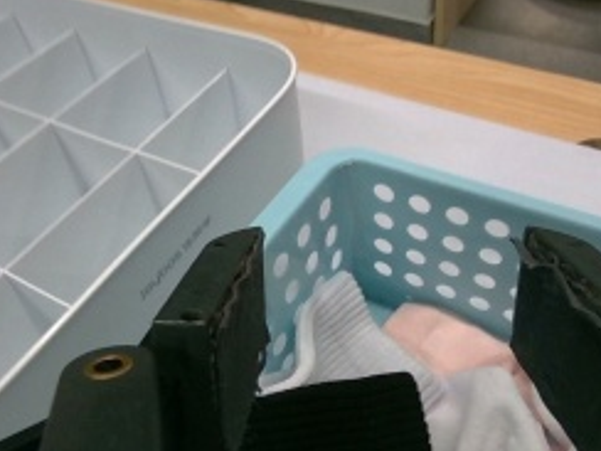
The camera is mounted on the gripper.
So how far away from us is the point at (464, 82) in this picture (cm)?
Estimated at 39.3 centimeters.

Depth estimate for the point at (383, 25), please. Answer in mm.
Around 1493 millimeters.

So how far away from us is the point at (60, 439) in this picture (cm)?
Approximately 5.8 centimeters.

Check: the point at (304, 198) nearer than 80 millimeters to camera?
no

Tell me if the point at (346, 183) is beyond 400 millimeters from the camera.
no

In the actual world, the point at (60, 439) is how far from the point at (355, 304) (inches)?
Straight line: 6.6 inches.

